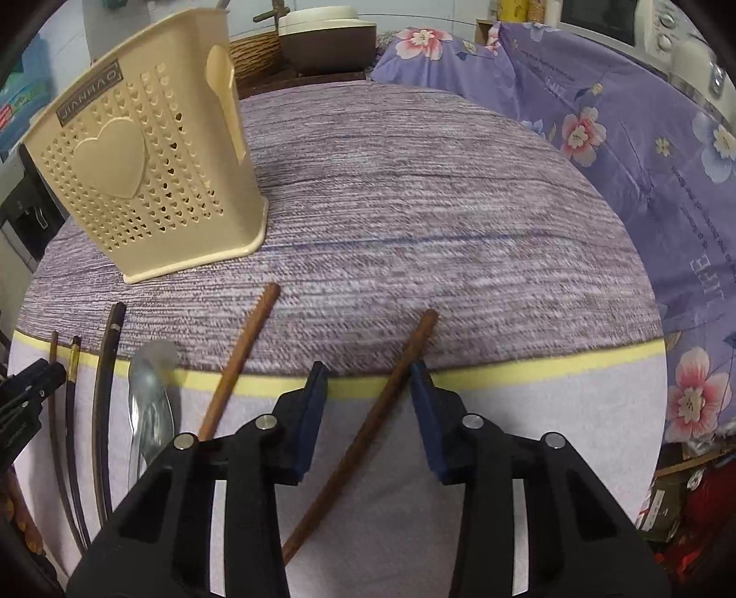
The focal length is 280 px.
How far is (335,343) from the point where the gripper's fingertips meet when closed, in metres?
0.025

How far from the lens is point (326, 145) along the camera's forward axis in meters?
0.259

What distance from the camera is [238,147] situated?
13.9 cm

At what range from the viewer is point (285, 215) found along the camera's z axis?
0.198 m

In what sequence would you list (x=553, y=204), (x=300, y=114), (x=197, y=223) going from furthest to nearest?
1. (x=300, y=114)
2. (x=553, y=204)
3. (x=197, y=223)

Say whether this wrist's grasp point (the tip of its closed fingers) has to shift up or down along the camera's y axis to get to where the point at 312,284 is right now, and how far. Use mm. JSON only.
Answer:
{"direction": "up", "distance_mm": 44}

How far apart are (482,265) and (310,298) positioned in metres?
0.104

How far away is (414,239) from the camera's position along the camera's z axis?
177 millimetres

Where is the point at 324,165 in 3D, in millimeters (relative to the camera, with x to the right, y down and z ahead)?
(-40, -119, 235)

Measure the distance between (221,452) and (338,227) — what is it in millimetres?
157

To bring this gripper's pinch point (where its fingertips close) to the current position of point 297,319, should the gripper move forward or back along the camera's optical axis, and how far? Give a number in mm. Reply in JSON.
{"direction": "forward", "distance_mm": 20}

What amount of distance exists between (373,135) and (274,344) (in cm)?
24.3

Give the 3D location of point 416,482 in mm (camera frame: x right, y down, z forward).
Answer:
(20, 79, 100)

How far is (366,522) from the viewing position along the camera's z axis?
9.1 cm

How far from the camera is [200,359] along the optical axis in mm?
136

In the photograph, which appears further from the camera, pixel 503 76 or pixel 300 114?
pixel 503 76

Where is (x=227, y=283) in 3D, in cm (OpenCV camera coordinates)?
(-9.1, -0.9, 16.5)

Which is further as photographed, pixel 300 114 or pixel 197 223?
pixel 300 114

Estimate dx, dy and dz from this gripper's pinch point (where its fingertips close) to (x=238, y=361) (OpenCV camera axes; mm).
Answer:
(-68, -3, 3)

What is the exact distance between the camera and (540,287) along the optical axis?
0.488 feet

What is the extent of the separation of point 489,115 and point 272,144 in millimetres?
290

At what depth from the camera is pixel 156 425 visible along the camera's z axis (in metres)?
0.103

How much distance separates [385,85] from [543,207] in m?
0.376

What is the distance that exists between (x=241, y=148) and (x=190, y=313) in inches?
4.25

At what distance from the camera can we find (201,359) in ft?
0.445

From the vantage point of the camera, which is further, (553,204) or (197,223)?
(553,204)

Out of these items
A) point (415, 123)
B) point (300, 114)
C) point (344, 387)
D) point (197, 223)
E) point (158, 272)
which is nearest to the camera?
point (344, 387)
